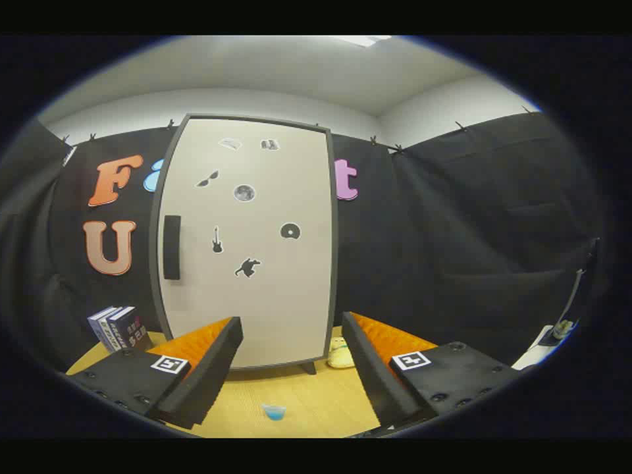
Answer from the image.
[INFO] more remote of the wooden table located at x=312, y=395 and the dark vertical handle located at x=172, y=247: the wooden table
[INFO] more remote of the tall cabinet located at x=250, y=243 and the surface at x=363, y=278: the surface at x=363, y=278
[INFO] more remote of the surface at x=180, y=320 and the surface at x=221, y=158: the surface at x=221, y=158
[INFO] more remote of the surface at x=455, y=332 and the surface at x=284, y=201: the surface at x=455, y=332
